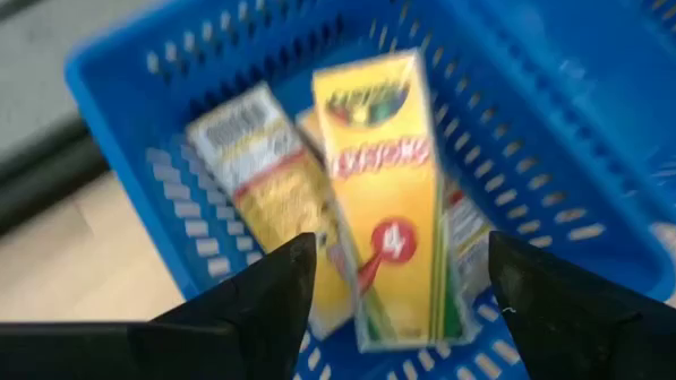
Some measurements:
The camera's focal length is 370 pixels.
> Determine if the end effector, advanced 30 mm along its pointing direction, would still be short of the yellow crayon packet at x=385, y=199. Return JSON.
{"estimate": false}
